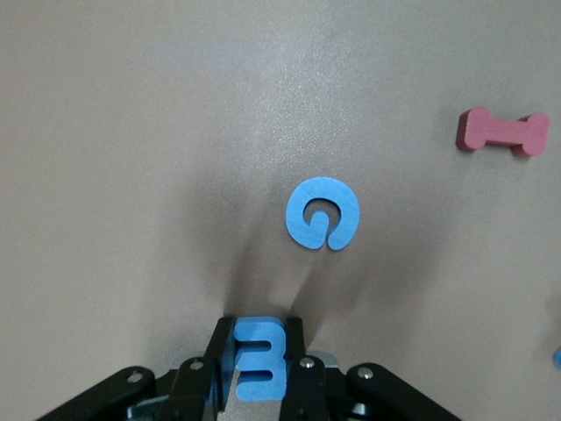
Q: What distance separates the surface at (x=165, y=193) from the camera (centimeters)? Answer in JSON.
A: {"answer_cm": 15.4}
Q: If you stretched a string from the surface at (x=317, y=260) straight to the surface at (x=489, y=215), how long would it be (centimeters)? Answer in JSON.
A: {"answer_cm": 7.7}
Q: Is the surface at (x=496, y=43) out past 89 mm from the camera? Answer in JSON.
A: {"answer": true}
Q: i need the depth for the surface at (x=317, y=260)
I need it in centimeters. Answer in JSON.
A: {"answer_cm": 15.3}
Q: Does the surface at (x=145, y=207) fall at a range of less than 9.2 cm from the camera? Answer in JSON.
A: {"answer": false}
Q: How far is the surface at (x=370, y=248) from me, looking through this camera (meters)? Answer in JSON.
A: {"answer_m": 0.151}
